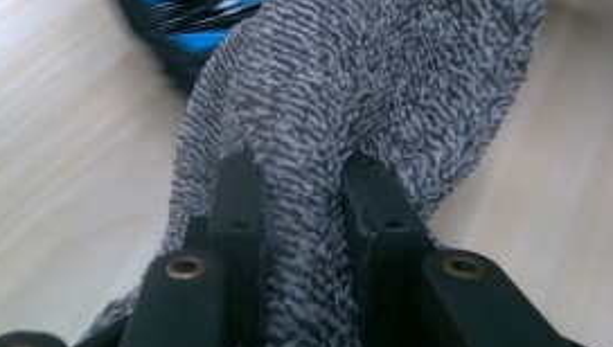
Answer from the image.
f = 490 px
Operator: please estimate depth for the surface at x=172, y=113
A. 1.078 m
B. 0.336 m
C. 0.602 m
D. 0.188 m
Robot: D
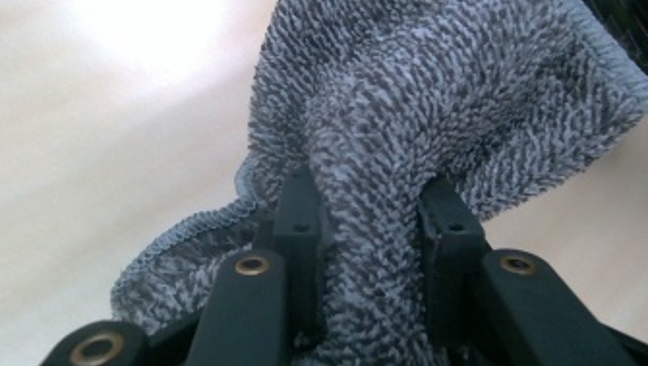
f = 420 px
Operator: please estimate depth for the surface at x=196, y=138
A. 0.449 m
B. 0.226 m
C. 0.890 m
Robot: B
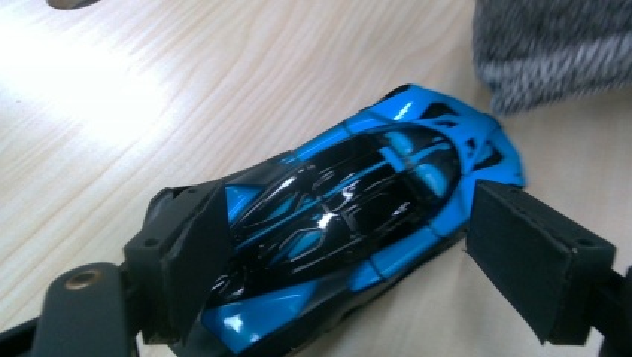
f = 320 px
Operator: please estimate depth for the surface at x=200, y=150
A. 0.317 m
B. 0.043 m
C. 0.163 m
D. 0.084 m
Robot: C
